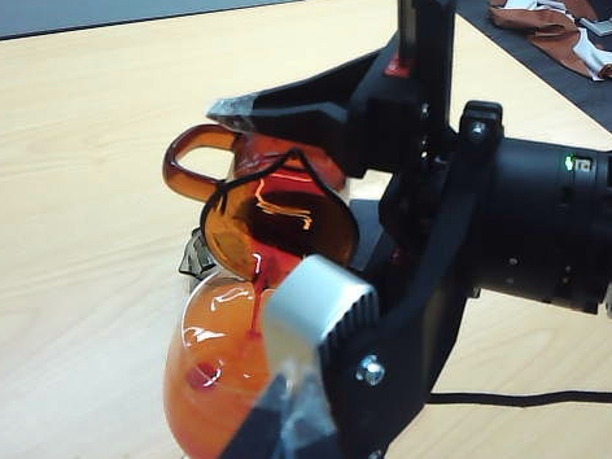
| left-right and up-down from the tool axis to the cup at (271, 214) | left: 2 centimeters; down: 5 centimeters |
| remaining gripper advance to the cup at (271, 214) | 12 centimeters |
